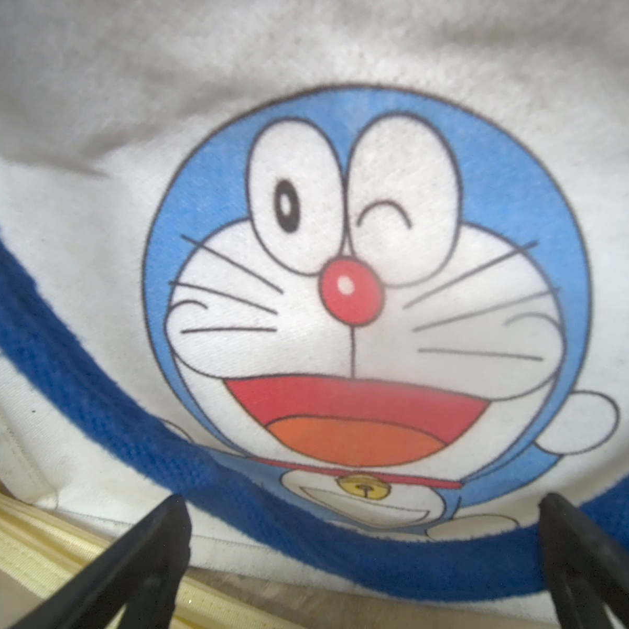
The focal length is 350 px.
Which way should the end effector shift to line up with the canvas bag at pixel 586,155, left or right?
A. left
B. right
B
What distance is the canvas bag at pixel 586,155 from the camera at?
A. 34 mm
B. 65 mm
B
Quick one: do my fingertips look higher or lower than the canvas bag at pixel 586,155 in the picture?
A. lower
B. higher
A
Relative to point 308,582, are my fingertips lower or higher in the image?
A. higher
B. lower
A
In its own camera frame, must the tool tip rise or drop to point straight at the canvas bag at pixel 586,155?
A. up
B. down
A
